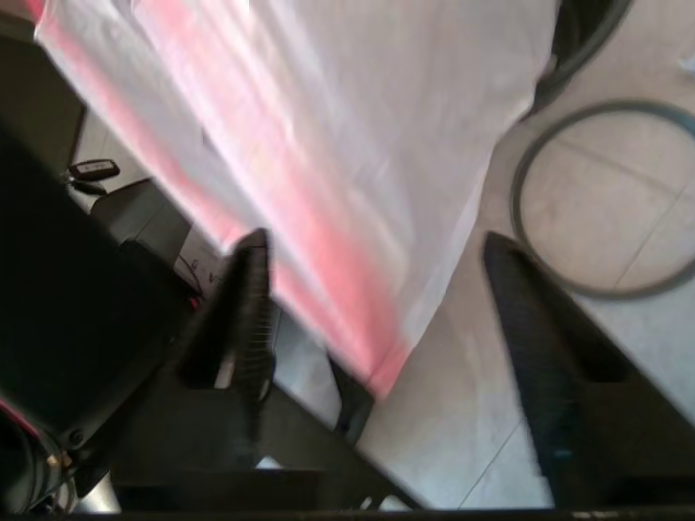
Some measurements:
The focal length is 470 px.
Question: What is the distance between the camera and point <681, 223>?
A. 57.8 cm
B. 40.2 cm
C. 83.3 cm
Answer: A

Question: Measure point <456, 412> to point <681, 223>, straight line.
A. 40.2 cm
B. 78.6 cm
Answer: A

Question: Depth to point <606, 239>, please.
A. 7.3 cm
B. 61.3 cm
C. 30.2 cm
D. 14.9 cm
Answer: B

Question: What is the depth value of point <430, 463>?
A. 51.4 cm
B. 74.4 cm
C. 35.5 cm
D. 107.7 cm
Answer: B

